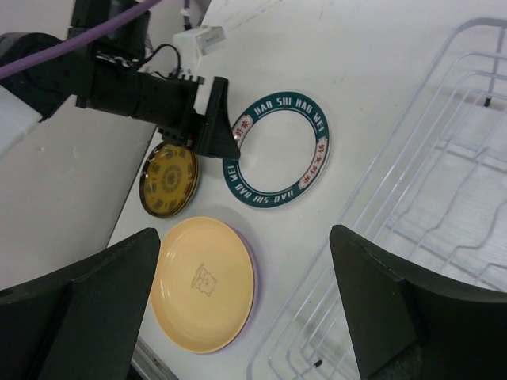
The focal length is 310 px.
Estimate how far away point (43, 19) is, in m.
0.538
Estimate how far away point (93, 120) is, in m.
0.649
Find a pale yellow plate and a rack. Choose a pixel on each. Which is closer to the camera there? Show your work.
Pale yellow plate: pixel (203, 289), depth ~ 49.5 cm
Rack: pixel (428, 201), depth ~ 35.4 cm
Comparison: 35.4 < 49.5
Answer: rack
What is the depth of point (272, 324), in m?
0.415
